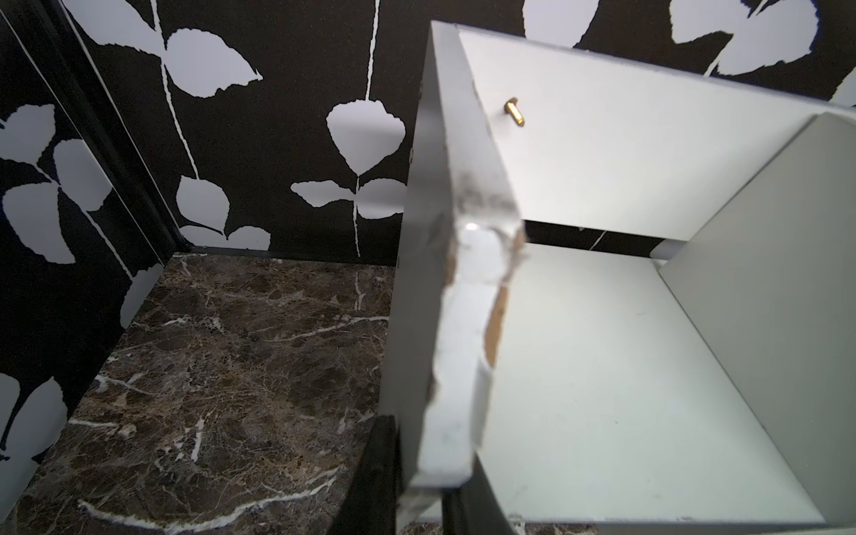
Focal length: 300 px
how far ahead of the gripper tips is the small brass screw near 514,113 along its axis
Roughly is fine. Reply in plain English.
For the fingertips to be even with the small brass screw near 514,113, the arm must advance 9cm.

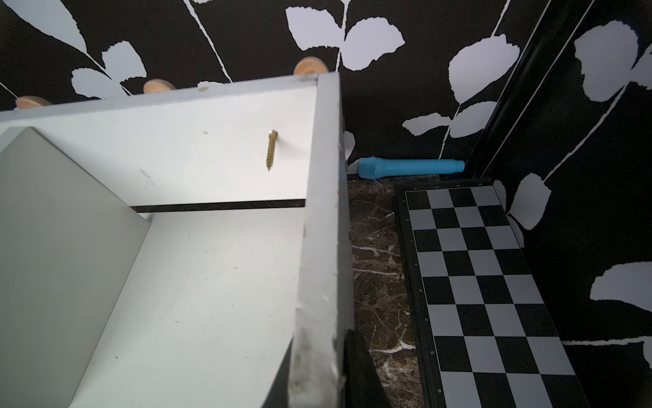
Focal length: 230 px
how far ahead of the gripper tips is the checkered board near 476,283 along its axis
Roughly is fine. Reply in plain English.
For the fingertips to be even with the checkered board near 476,283, the arm must advance 21cm.

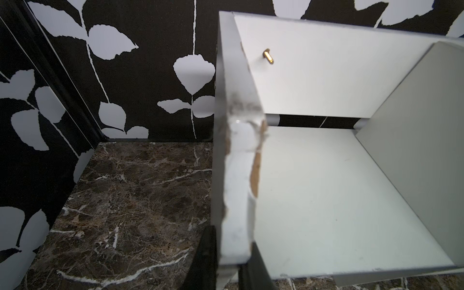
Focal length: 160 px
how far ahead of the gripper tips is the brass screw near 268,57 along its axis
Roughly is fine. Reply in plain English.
For the fingertips to be even with the brass screw near 268,57, the arm must advance 9cm.

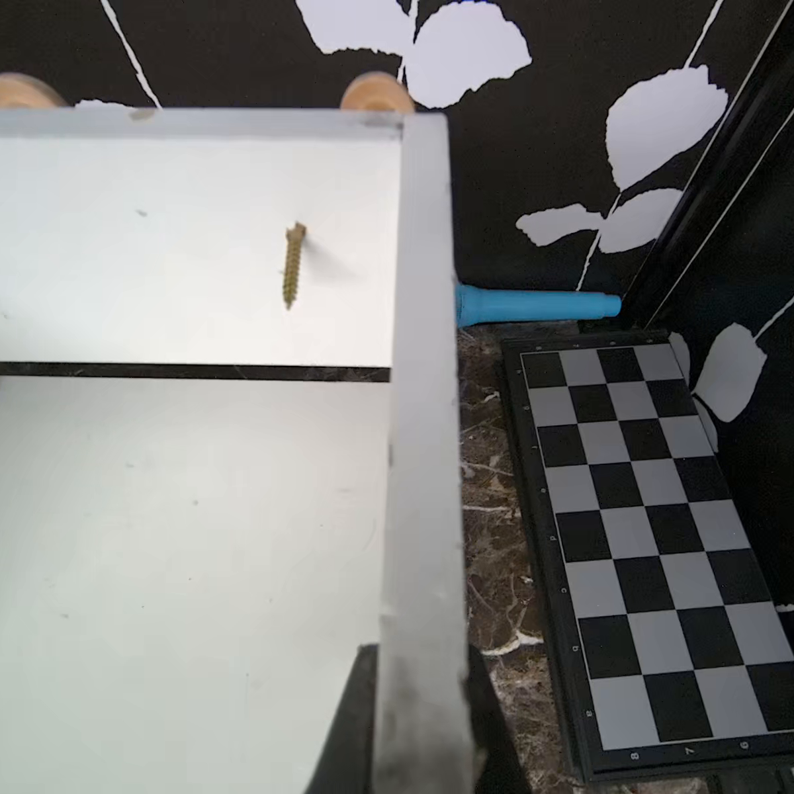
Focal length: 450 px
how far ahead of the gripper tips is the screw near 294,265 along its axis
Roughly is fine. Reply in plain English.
For the fingertips to be even with the screw near 294,265, the arm must advance 7cm.

